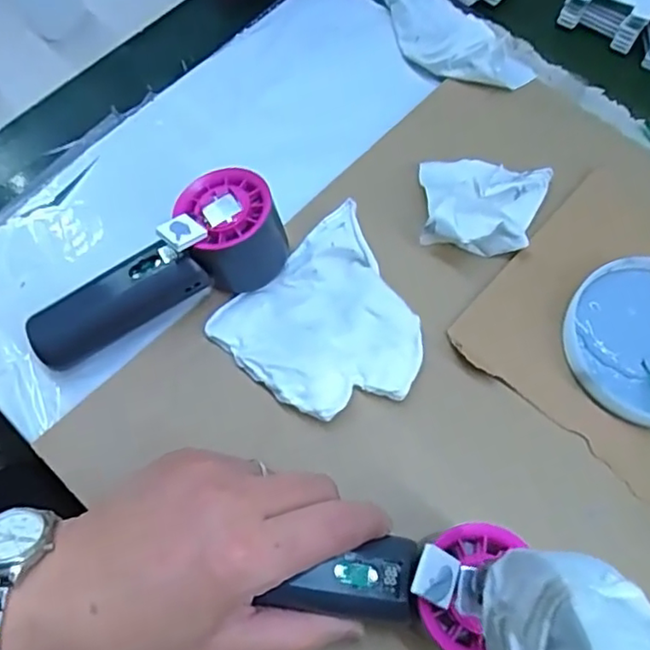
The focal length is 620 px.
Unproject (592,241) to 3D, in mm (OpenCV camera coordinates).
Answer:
(172, -53, 396)

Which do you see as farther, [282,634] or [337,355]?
[337,355]

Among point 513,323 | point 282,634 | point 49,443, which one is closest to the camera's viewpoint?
point 282,634

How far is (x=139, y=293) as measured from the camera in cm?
34.6

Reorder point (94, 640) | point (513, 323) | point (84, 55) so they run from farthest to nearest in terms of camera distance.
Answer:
point (84, 55), point (513, 323), point (94, 640)

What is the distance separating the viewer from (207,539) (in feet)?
0.761

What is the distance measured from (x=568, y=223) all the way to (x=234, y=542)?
0.965 feet

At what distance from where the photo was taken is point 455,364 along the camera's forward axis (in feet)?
1.202

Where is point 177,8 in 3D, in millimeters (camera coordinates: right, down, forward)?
(-115, -248, 483)

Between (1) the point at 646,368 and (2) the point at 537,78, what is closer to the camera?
(1) the point at 646,368

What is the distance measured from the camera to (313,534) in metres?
0.245

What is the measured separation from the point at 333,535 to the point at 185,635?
0.219 ft

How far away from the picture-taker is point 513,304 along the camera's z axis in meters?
0.378

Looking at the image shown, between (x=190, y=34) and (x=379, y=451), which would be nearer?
(x=379, y=451)

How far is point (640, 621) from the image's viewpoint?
0.171 metres

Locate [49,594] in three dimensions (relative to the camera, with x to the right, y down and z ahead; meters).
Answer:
(-0.106, 0.104, 0.237)

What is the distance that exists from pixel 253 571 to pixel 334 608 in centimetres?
6.2

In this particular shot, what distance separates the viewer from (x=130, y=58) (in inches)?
18.23

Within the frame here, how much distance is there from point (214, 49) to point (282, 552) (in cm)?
37.9

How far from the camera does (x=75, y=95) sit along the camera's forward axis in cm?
45.2

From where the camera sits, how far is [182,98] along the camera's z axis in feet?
1.477

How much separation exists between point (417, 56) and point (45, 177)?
27.7cm

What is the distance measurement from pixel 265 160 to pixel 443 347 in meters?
0.192
